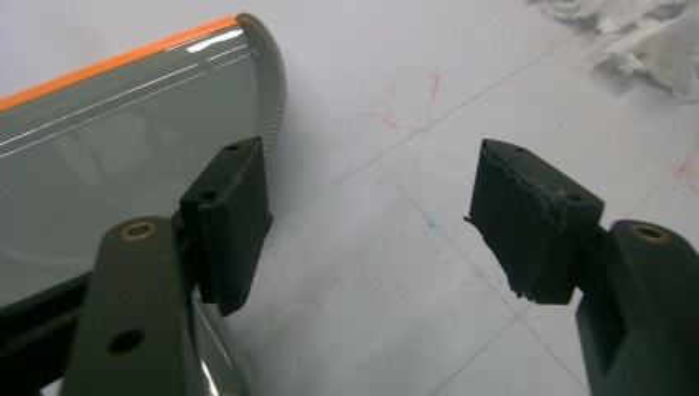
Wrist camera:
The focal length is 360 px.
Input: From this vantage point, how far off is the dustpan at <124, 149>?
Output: 18 centimeters
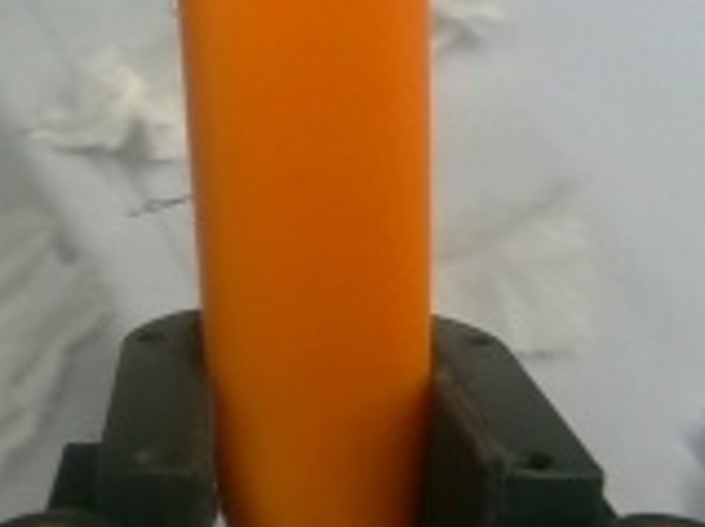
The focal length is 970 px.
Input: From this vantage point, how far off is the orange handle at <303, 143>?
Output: 8 centimeters
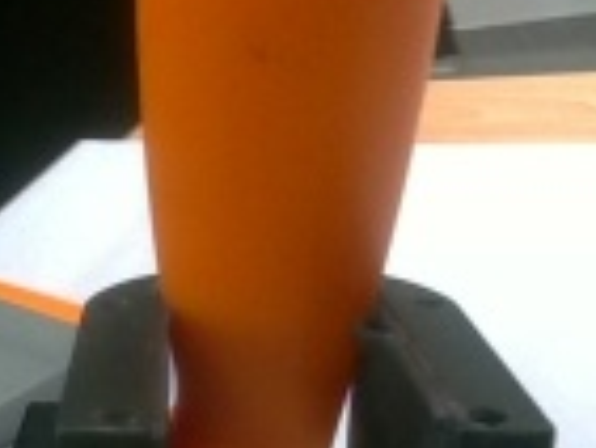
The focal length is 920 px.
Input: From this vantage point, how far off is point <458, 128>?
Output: 52 centimeters
